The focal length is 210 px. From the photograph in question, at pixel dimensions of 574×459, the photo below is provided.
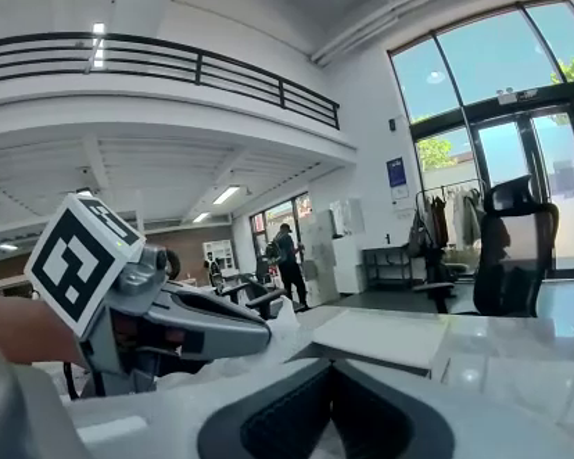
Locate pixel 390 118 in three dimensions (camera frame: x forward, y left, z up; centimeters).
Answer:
(311.3, -165.2, 195.2)

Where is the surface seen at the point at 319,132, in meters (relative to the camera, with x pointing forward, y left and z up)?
(3.169, -0.461, 1.531)

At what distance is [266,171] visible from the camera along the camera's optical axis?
4375mm

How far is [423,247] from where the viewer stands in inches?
100.54

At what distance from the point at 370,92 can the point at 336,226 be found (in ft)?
8.587

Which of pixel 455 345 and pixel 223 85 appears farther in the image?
pixel 223 85

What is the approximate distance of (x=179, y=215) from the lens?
5.804 metres

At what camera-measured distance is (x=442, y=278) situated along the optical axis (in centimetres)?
213.2

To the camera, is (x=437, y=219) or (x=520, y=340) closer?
(x=520, y=340)

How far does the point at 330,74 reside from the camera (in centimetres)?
402.0

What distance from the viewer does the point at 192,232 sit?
6026 mm

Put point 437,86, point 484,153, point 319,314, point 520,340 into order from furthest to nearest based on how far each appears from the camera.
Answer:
1. point 437,86
2. point 484,153
3. point 319,314
4. point 520,340

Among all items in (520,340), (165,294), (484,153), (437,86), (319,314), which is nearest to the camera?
(165,294)

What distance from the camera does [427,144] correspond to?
2.847m

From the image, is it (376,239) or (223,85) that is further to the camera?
(376,239)

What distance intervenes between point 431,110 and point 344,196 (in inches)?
85.68

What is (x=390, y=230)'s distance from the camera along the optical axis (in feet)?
10.402

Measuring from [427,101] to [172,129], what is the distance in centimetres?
366.1

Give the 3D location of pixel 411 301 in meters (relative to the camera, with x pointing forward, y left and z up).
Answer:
(2.282, -1.589, -0.926)

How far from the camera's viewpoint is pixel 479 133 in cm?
220.2

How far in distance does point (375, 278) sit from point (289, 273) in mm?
1510

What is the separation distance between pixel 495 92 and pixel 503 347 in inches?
151.53

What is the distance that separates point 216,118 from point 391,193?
2707mm
